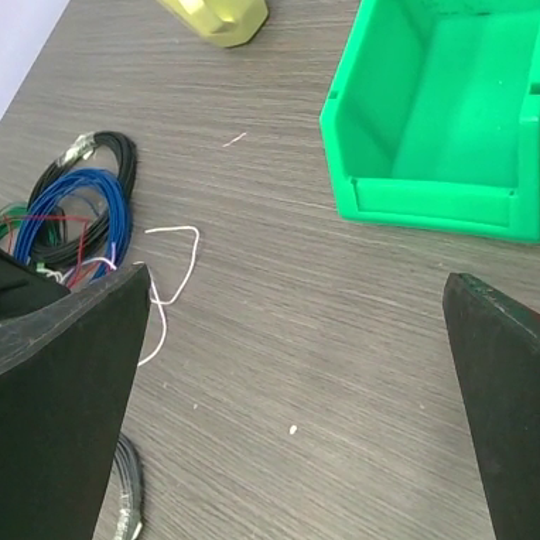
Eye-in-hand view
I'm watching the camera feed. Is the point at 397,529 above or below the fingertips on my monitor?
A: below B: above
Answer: A: below
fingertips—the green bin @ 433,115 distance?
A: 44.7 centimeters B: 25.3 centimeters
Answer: B: 25.3 centimeters
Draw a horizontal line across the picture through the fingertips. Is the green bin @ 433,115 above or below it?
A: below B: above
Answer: B: above
